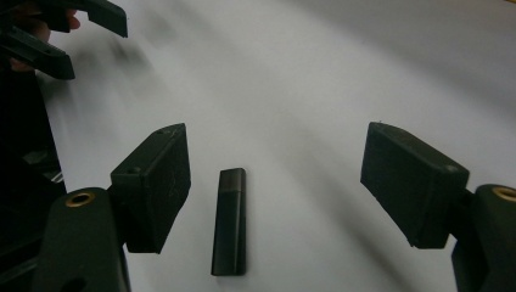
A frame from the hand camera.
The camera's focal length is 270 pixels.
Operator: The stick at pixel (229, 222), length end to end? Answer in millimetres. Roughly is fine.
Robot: 59mm
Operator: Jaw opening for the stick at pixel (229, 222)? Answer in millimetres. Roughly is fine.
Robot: 17mm
